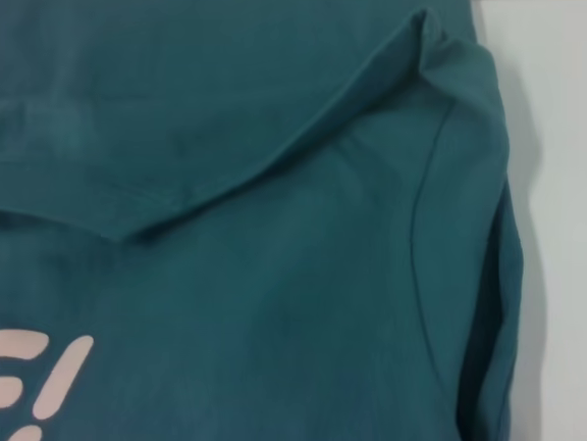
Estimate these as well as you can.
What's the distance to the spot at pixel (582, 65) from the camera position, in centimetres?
27.7 centimetres
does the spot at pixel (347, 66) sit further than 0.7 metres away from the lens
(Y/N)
N
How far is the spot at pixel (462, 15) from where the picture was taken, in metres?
0.293 metres
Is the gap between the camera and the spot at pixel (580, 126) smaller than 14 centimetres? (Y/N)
N
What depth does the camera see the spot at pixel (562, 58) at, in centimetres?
28.1 centimetres
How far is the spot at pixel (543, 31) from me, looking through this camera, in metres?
0.291 metres
